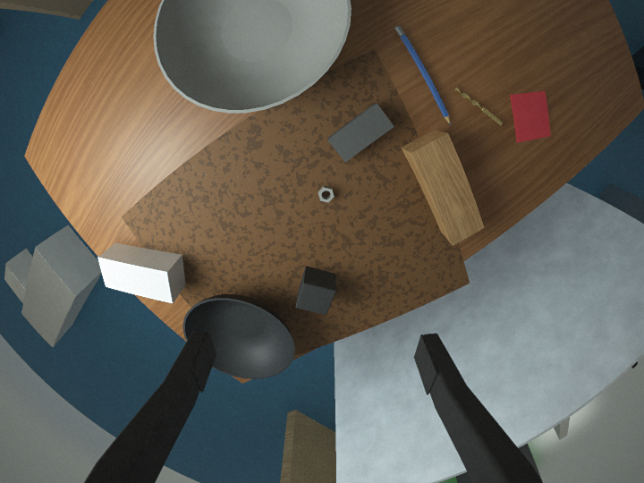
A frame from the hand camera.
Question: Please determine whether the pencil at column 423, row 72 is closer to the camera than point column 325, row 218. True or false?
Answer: True.

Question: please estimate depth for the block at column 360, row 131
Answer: About 27.2 cm.

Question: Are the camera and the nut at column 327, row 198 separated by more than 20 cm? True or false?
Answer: True.

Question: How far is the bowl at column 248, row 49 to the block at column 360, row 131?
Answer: About 15.2 cm.

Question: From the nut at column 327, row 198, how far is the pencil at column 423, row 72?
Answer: About 17.9 cm.

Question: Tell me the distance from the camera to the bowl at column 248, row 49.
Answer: About 24.8 cm.

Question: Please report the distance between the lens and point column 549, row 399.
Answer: About 34.8 cm.

